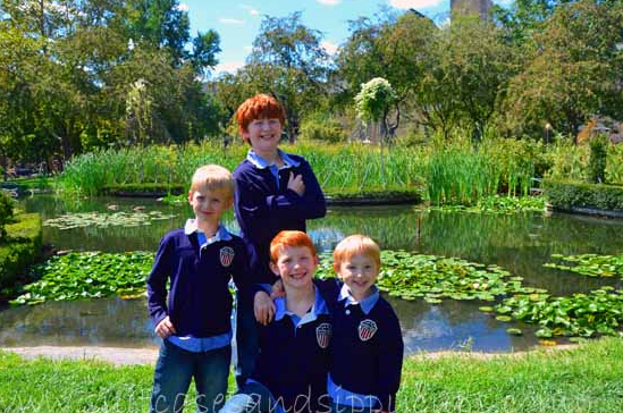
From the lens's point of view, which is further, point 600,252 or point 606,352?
point 600,252

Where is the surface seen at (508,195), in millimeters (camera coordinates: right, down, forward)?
(5505, -302, 14627)

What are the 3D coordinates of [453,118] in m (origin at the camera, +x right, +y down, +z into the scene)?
(7.27, -4.51, 26.83)

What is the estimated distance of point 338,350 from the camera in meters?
1.99

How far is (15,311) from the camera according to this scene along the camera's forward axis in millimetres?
5392

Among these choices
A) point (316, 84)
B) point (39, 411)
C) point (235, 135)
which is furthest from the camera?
point (316, 84)

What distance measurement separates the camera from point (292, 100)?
28.6 m

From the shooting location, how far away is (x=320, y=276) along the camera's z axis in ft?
20.0

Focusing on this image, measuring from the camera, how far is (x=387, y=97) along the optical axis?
14.6 metres

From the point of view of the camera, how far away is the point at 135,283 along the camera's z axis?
6147 millimetres

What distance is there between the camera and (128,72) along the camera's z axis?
26.3m

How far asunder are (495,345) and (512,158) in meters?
11.5

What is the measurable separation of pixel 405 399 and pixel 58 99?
25.2 metres

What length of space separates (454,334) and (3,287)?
497 cm

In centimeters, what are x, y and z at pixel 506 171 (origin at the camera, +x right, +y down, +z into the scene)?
(554, -98, 1487)

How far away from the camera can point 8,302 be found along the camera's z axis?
5.62 meters

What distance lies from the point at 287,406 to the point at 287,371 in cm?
13

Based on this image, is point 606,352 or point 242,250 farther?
point 606,352

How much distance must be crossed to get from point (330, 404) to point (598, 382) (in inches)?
69.9

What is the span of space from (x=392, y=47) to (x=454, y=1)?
28.0m

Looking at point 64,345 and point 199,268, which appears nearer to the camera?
point 199,268

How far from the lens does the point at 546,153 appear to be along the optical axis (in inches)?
646

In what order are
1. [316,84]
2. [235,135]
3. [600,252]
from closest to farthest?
[600,252], [235,135], [316,84]
